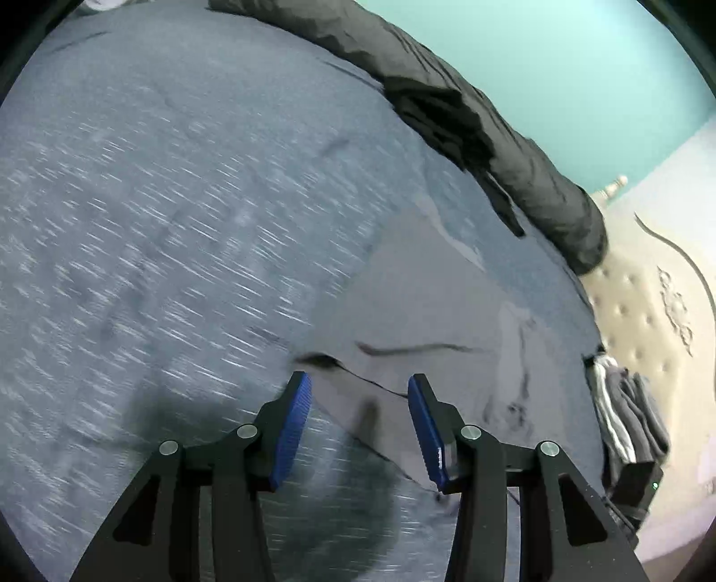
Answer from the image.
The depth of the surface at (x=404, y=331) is 19.3 centimetres.
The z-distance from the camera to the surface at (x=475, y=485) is 5.3 centimetres.
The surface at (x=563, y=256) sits 89.6 centimetres from the camera.
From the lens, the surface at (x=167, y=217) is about 12.2 centimetres away.
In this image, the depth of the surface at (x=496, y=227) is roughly 50.5 centimetres.
